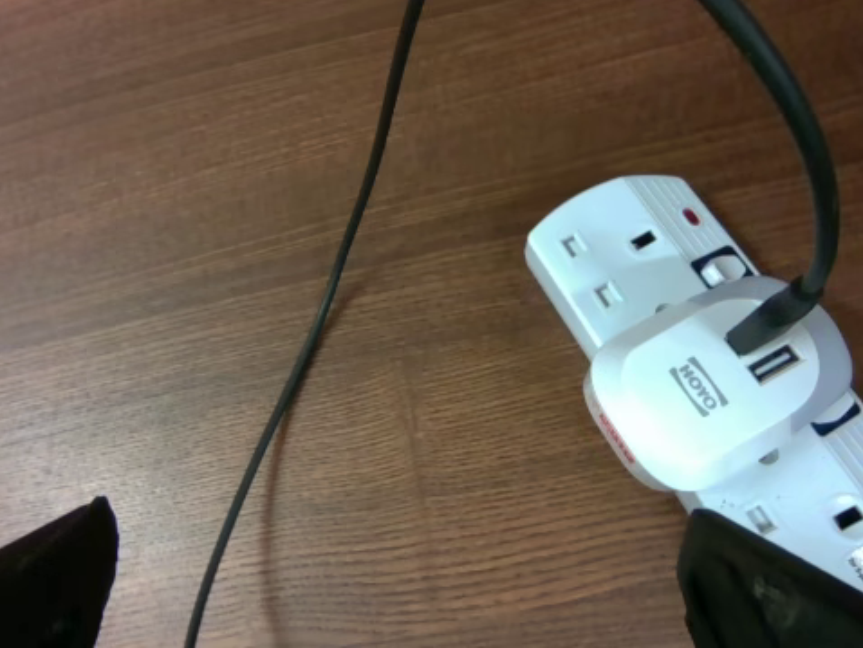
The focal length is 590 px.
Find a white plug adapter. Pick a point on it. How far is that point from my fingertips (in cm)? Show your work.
Where the fingertips would meet: at (397, 536), depth ≈ 9.5 cm
White plug adapter: at (699, 407), depth ≈ 16.3 cm
Forward = object depth − fingertip depth = 16.3 − 9.5 = 6.8 cm
Right of the fingertips ≈ 8.4 cm
Down from the fingertips ≈ -1.1 cm
Distance = √(forward² + right² + down²) = √(6.8² + 8.4² + (-1.1)²) = 10.9 cm
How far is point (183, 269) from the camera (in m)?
0.27
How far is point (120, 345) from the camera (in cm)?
27.0
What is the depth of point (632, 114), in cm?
25.2
